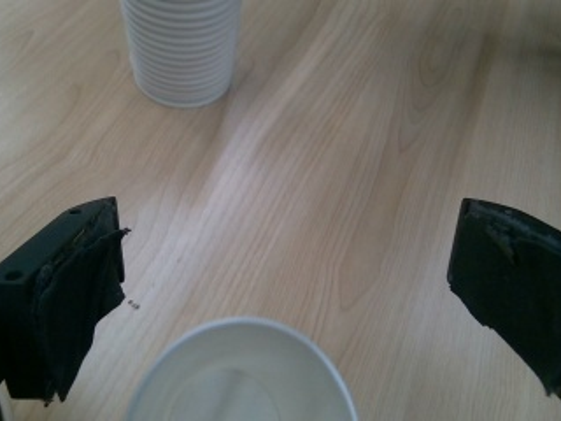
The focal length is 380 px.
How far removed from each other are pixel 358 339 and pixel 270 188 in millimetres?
103

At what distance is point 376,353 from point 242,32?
0.843 ft

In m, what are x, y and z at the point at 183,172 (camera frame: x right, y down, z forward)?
(-0.062, -0.024, 0.237)

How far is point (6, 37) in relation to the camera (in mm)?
260

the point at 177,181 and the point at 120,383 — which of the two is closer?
the point at 120,383

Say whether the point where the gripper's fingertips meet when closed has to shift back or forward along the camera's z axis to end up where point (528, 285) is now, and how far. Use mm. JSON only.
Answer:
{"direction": "back", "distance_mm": 36}

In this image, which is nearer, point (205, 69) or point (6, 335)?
point (6, 335)

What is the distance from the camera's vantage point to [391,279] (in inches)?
9.14

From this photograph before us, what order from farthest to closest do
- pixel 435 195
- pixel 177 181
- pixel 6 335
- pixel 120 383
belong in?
1. pixel 435 195
2. pixel 177 181
3. pixel 120 383
4. pixel 6 335

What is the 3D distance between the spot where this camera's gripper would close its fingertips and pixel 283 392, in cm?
11.3

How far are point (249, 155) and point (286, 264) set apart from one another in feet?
0.26

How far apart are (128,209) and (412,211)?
18.0cm

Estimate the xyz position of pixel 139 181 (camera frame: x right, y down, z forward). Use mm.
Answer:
(-87, -18, 229)

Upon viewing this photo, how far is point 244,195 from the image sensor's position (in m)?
0.24

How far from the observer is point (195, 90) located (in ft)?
0.82

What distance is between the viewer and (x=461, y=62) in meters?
0.34

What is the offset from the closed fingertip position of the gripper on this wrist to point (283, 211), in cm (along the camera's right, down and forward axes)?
(0.2, -0.7, 12.5)

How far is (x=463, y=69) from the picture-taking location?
1.104ft

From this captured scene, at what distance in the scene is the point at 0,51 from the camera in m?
0.25

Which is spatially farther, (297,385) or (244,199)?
(244,199)

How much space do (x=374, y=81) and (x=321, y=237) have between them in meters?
0.15

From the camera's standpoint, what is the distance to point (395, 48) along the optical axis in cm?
33.3

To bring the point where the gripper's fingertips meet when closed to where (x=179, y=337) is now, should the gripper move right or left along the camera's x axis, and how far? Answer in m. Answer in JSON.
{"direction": "left", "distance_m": 0.051}

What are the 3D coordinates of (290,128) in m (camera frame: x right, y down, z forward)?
(0.006, -0.058, 0.270)

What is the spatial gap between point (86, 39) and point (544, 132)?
363 mm

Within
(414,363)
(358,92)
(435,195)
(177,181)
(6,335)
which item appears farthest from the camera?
(358,92)

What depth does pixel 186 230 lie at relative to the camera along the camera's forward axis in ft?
0.72
